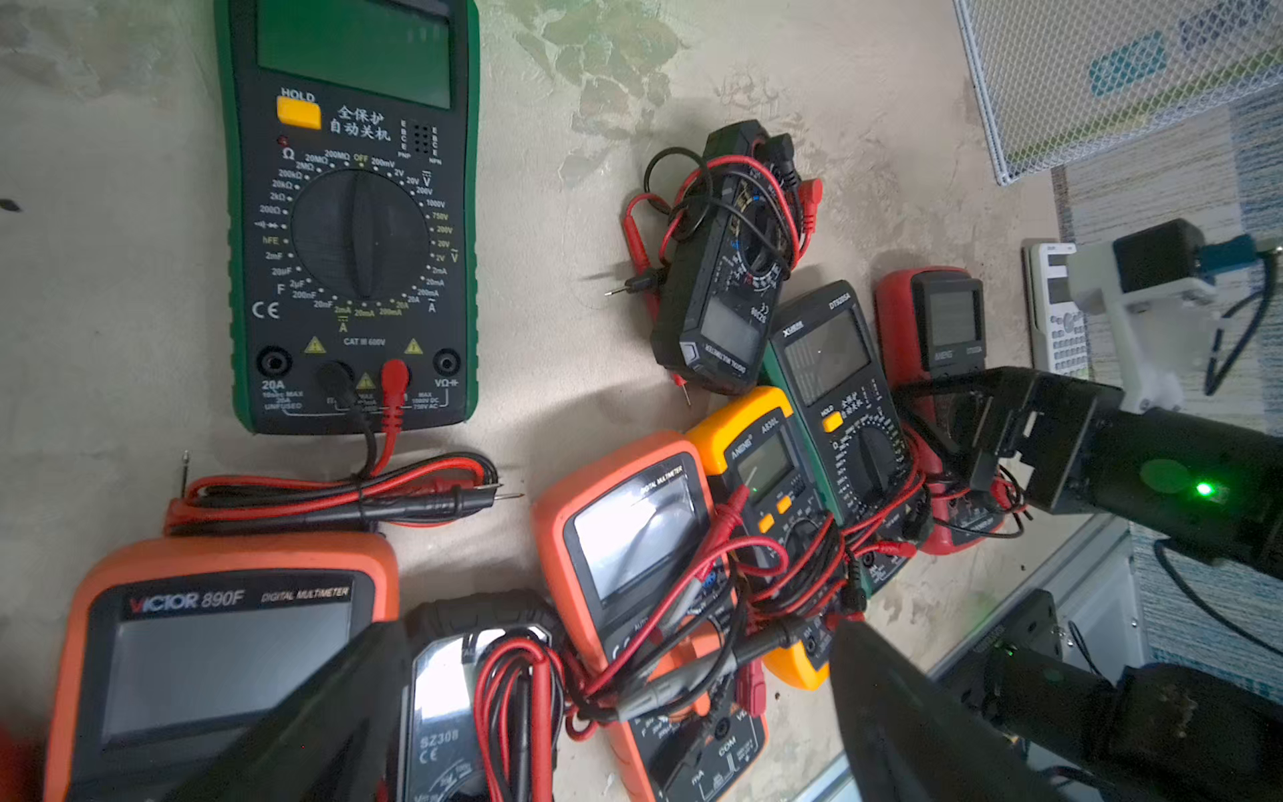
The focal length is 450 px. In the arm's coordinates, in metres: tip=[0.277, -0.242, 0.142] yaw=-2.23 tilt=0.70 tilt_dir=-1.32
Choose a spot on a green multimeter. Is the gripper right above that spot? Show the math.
Green multimeter: at (349, 79)
Where the gripper would land: (501, 528)
Gap right in the picture ≈ -0.062 m
Gap up in the picture ≈ 0.160 m
Picture right, in the arm's axes = (cos(yaw), sin(yaw)) = (cos(-2.23), sin(-2.23)) = (-0.612, -0.790)
Picture up, in the arm's axes = (-sin(yaw), cos(yaw)) = (0.790, -0.612)
Move = gap right · picture right + gap up · picture up = -0.062 · (-0.612, -0.790) + 0.160 · (0.790, -0.612) = (0.164, -0.049) m
Target = tip + move = (0.277, -0.242) + (0.164, -0.049) = (0.441, -0.291) m
Distance to move = √(0.164² + (-0.049)²) = 0.171 m
Lined up (within 0.02 m)? 0.171 ≥ 0.02, so no
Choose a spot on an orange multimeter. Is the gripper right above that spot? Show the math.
Orange multimeter: at (202, 622)
Where the gripper would land: (501, 528)
Gap right in the picture ≈ -0.091 m
Gap up in the picture ≈ -0.008 m
Picture right, in the arm's axes = (cos(yaw), sin(yaw)) = (cos(-2.23), sin(-2.23)) = (-0.612, -0.790)
Picture up, in the arm's axes = (-sin(yaw), cos(yaw)) = (0.790, -0.612)
Move = gap right · picture right + gap up · picture up = -0.091 · (-0.612, -0.790) + (-0.008) · (0.790, -0.612) = (0.049, 0.077) m
Target = tip + move = (0.277, -0.242) + (0.049, 0.077) = (0.326, -0.165) m
Distance to move = √(0.049² + 0.077²) = 0.091 m
Lined up (within 0.02 m)? 0.091 ≥ 0.02, so no
